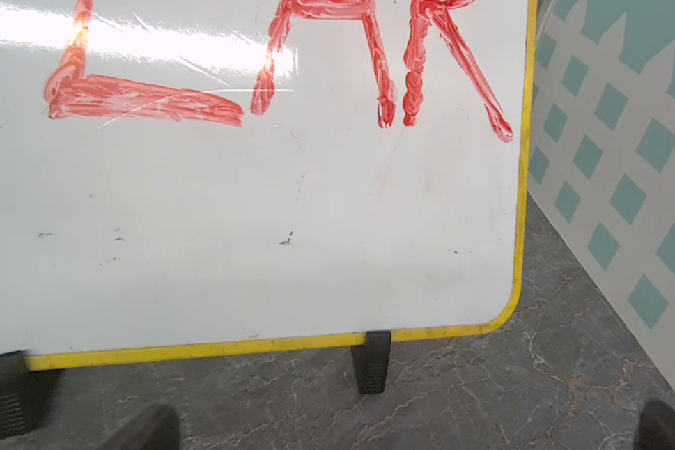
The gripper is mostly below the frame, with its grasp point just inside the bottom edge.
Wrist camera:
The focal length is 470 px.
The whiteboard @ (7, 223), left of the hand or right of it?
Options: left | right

left

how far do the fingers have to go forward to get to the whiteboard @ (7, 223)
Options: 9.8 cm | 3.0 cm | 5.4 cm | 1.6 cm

9.8 cm

